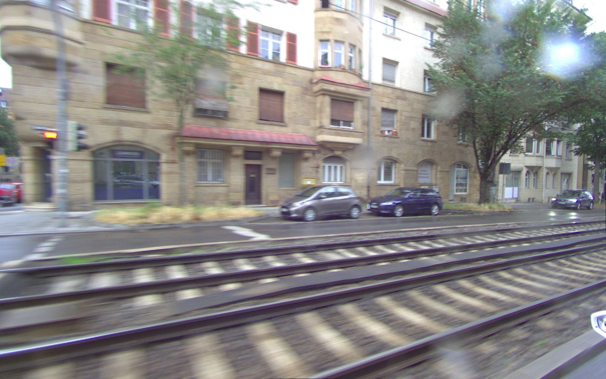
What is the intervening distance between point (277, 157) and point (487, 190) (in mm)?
17463

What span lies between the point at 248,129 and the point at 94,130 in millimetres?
6702

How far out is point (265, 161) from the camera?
672 inches

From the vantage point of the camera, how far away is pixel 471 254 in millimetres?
7006

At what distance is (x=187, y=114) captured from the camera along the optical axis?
14807 mm

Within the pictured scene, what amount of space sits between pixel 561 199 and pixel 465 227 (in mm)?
21284

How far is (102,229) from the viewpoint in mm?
9333

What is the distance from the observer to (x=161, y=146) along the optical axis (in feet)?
46.8

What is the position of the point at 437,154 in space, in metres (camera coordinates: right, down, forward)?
(10.33, -2.79, 24.21)

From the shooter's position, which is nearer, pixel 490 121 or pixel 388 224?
pixel 388 224

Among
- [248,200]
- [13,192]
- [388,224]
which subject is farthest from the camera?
[13,192]

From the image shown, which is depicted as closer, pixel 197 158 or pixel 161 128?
pixel 161 128

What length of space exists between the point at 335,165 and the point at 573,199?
21.6 meters

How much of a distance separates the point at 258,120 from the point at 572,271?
1402 cm

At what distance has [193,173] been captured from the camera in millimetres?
15197

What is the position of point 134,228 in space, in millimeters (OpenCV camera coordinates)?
(-5323, 1099, 9678)

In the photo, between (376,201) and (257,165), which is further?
(257,165)

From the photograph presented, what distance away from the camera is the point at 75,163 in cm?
1271

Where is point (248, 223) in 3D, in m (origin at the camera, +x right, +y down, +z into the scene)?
(-2.04, 1.09, 11.24)

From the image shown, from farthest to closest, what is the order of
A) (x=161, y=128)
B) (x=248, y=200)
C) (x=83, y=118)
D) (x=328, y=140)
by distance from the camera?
(x=328, y=140) → (x=248, y=200) → (x=161, y=128) → (x=83, y=118)

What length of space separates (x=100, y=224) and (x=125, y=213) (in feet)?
2.43

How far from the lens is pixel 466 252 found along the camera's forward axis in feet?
23.4

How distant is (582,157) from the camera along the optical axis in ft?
126
